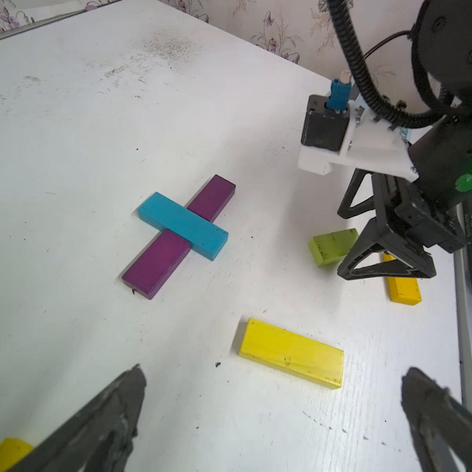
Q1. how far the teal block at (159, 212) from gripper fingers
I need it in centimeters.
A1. 22.0

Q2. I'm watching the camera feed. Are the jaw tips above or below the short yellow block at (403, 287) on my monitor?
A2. below

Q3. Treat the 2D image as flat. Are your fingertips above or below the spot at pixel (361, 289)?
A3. below

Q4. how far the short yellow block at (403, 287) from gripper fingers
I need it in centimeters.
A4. 24.1

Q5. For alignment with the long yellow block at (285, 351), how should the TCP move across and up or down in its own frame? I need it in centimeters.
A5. right: 1.2 and down: 10.0

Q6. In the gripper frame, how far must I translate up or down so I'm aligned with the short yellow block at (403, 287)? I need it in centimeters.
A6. down: 9.3

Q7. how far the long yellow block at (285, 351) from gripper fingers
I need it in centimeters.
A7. 14.0

